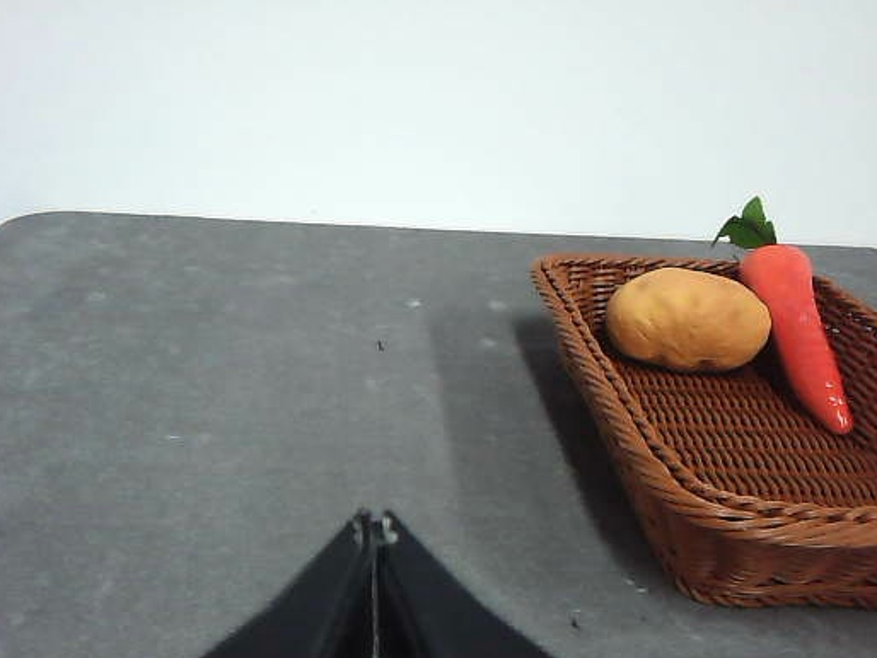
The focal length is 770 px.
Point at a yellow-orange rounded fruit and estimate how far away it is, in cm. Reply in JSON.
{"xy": [674, 319], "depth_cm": 45.1}
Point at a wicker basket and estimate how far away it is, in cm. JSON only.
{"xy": [765, 508], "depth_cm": 26.7}
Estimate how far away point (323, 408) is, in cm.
43.3
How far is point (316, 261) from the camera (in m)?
0.654
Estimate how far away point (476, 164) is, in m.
0.724
